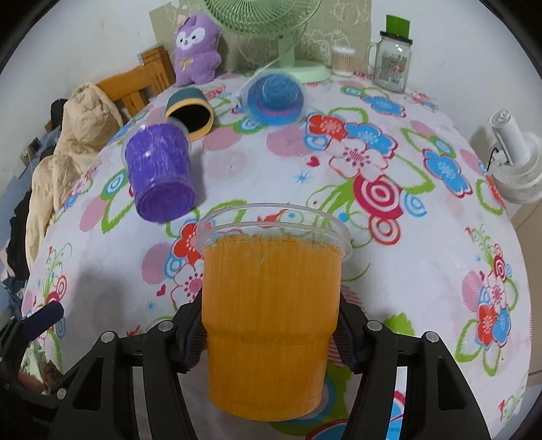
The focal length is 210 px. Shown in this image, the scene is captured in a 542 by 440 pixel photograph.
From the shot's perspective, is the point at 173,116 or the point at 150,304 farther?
the point at 173,116

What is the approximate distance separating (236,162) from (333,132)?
123 millimetres

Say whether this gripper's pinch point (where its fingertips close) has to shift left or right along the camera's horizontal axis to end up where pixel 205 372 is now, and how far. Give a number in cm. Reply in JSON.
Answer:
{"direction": "left", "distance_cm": 4.2}

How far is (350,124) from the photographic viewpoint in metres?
0.235

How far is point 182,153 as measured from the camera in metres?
0.162

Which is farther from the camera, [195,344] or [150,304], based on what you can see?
[150,304]

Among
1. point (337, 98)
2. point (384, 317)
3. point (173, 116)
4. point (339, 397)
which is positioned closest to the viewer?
point (339, 397)

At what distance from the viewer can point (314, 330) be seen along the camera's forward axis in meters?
0.069

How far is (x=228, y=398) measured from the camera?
62 millimetres

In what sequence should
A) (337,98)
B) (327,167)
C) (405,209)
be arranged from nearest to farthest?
(405,209), (327,167), (337,98)

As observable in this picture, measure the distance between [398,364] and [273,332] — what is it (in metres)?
0.056

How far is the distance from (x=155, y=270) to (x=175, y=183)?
0.235 feet

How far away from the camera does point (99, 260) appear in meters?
0.161

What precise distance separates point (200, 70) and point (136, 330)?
53.5cm

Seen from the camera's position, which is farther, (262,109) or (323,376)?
(262,109)

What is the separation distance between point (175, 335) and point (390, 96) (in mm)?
481

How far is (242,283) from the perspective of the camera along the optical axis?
0.069m

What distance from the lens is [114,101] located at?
49.9 centimetres

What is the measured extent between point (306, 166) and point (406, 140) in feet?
0.517

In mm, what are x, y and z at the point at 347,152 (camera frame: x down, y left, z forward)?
(-85, -84, 202)

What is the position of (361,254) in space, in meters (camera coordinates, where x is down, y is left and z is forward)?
(0.017, -0.068, 0.141)

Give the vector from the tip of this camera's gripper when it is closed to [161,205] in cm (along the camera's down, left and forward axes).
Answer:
(-5.8, 8.9, 2.4)

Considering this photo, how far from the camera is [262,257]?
0.230 feet

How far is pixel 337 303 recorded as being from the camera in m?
0.082

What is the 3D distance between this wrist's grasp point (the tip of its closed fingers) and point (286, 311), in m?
0.063

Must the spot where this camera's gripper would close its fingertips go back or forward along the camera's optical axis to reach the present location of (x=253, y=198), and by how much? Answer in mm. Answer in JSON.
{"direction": "forward", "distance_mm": 49}

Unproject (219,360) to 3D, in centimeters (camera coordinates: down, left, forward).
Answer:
(5.0, 2.0, 6.8)
